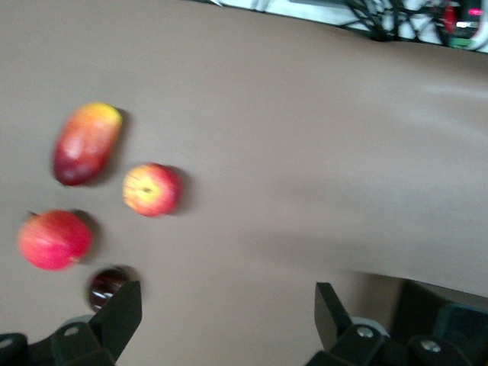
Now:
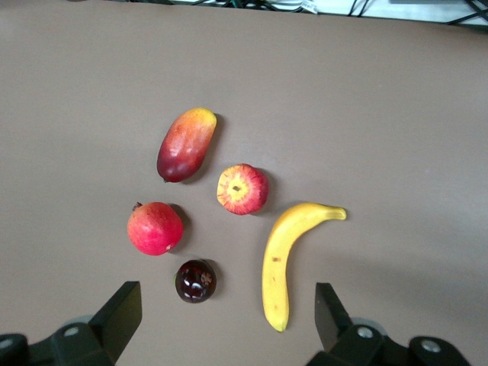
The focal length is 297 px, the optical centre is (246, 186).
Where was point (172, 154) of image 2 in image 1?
[69, 156]
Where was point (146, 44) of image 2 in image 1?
[22, 23]
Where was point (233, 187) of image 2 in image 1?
[143, 189]
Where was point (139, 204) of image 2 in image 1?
[33, 214]
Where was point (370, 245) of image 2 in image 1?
[282, 233]
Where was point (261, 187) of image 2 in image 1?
[173, 186]
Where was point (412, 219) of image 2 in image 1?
[317, 206]
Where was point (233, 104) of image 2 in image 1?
[138, 97]
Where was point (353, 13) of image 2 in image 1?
[256, 8]
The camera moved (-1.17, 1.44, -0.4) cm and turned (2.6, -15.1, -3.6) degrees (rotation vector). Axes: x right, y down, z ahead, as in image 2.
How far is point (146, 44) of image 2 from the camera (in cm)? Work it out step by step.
In image 1: (22, 23)
Lens distortion: small
Without the rotation = (22, 23) rotated by (-2.6, 15.1, 3.6) degrees = (138, 51)
Disparity in x = 138 − 146 = -8 px, too small to triangulate
Depth by eye ≈ 49.2 cm
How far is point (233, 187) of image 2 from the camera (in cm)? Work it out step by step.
In image 1: (143, 189)
Lens distortion: small
Without the rotation = (143, 189) rotated by (-2.6, 15.1, 3.6) degrees = (225, 198)
Disparity in y = 198 − 187 = 11 px
Pixels from centre = 198 − 186 = 12 px
Depth = (focal length × move down − pixels from centre × move ahead) ÷ disparity = (297 × 1.44 − 12 × (-0.4)) ÷ 11 = (427.68 − (-4.8)) ÷ 11 = 432.48 ÷ 11 = 39.3 cm
